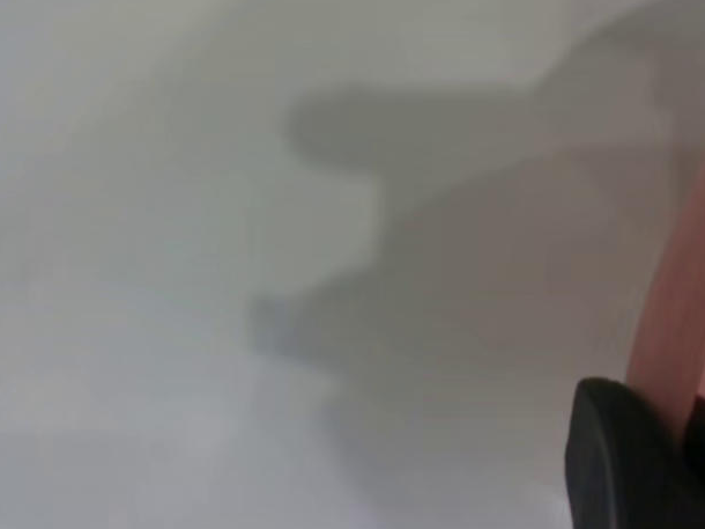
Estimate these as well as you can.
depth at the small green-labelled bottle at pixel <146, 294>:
No small green-labelled bottle in view.
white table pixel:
<154, 217>
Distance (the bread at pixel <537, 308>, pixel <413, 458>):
Not in view.
